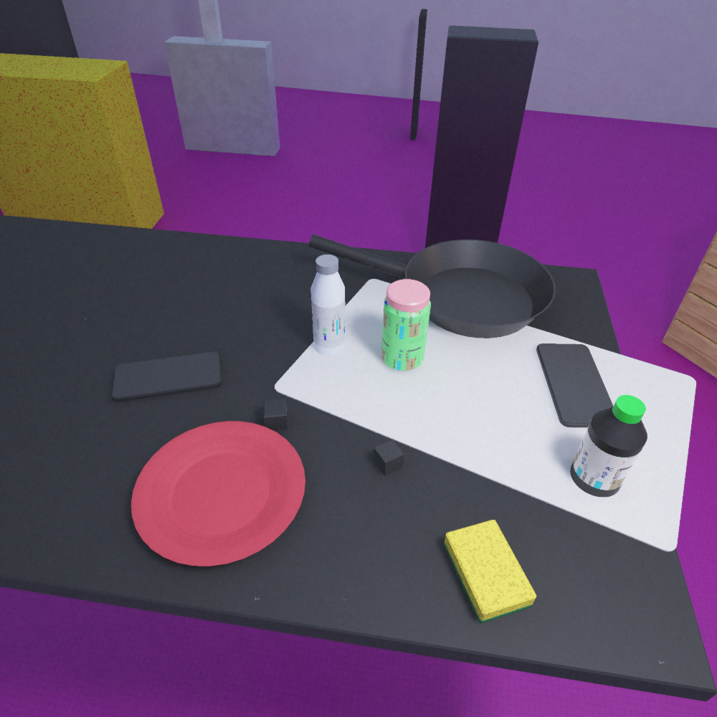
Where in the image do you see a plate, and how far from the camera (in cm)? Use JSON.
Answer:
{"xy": [218, 493], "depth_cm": 65.9}

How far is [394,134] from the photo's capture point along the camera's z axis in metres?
3.53

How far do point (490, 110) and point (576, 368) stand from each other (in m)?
1.34

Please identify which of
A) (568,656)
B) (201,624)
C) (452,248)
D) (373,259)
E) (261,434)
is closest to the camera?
(568,656)

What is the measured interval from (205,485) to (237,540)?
91 mm

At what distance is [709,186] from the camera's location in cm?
305.6

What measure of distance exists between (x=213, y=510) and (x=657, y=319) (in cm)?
206.9

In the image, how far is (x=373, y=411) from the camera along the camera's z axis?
0.76 metres

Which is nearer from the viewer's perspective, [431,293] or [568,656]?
[568,656]

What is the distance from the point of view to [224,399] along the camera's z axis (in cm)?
77.5

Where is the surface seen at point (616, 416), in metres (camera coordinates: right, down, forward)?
(0.275, 0.062, 0.603)

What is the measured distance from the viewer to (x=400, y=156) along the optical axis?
328.8 cm

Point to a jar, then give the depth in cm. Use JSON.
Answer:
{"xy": [405, 324], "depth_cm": 75.2}

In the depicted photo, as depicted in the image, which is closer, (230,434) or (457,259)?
(230,434)

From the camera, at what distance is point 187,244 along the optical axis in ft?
3.50

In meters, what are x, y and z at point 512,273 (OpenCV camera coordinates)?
(0.267, -0.148, 0.983)

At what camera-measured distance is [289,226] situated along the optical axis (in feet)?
8.80

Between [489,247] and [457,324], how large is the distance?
226 mm

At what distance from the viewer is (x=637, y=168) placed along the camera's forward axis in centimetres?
320.6
